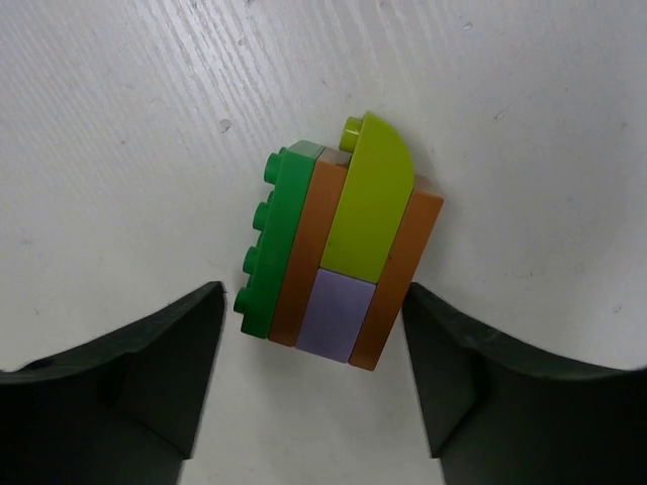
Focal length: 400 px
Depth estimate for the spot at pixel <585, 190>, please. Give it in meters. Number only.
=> 0.138
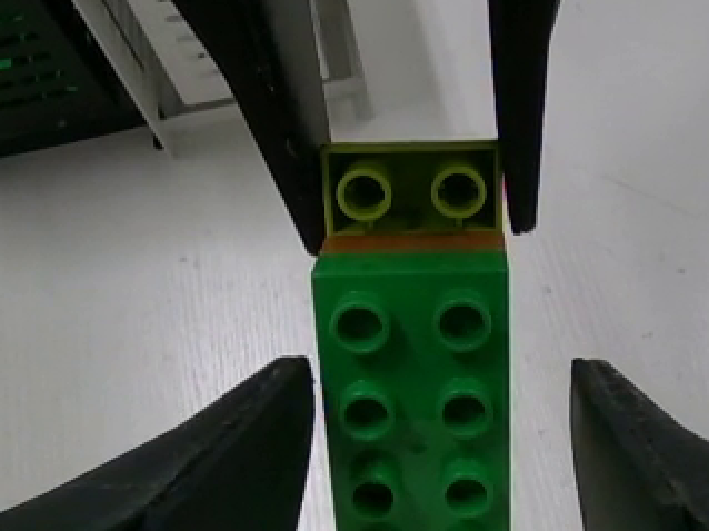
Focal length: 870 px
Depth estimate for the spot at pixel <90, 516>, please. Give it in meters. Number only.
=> 0.086
